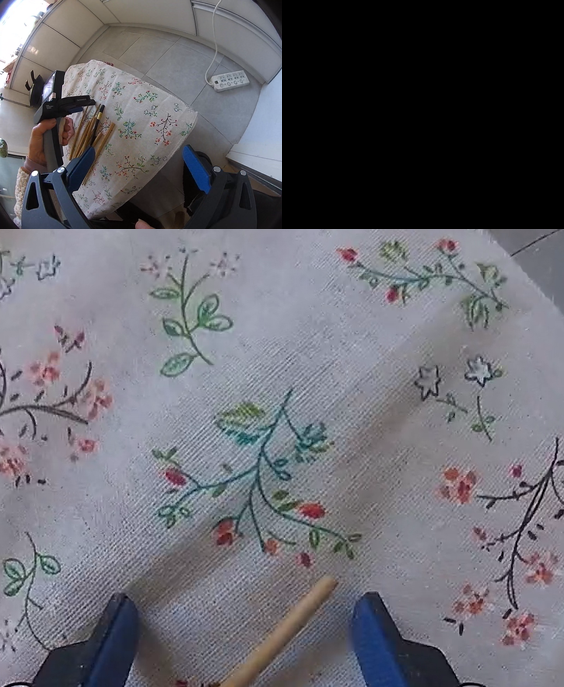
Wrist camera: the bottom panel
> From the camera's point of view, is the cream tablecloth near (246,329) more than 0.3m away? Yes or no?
No.
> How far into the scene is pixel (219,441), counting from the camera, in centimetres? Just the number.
12.3
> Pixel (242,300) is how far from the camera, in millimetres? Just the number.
133
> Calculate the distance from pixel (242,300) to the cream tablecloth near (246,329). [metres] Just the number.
0.010
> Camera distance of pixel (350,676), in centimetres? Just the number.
11.5
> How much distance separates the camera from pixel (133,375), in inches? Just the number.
5.1
